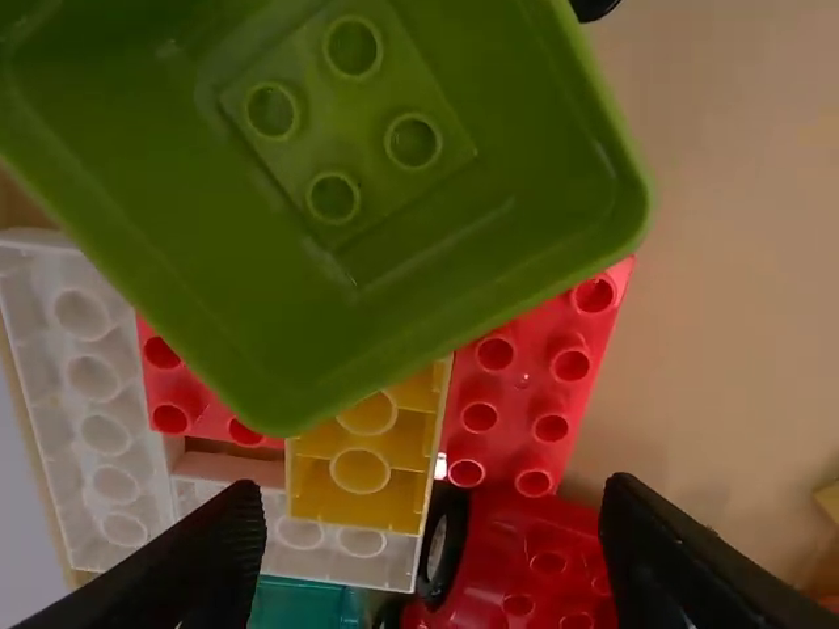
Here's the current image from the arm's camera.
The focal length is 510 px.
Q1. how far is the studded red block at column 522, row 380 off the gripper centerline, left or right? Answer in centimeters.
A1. About 2.0 centimeters right, I think.

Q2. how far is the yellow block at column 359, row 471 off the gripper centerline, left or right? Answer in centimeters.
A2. About 1.6 centimeters left, I think.

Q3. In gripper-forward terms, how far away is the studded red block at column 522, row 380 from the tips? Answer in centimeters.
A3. Close to 2.7 centimeters.

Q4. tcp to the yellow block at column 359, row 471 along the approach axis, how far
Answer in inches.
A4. Approx. 0.7 inches.

